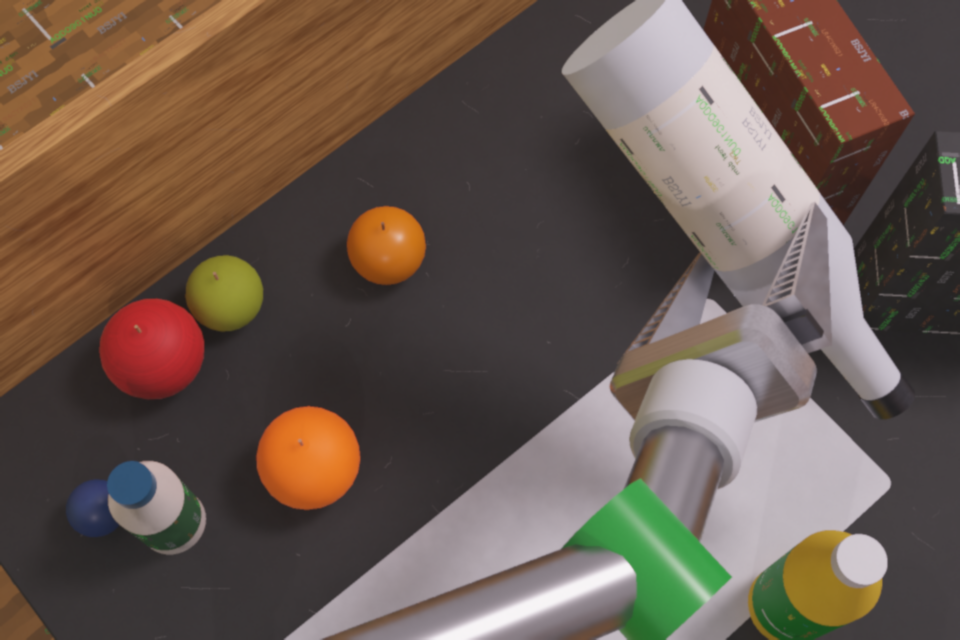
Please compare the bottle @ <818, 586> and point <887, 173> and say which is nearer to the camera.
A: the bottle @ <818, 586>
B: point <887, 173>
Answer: A
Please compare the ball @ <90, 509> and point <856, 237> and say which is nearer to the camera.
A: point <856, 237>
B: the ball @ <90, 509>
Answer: B
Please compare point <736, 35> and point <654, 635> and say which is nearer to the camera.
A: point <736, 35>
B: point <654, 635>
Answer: B
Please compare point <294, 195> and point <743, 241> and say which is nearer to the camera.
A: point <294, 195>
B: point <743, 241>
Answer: B
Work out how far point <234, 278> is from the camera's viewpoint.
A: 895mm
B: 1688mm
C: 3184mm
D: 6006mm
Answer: A
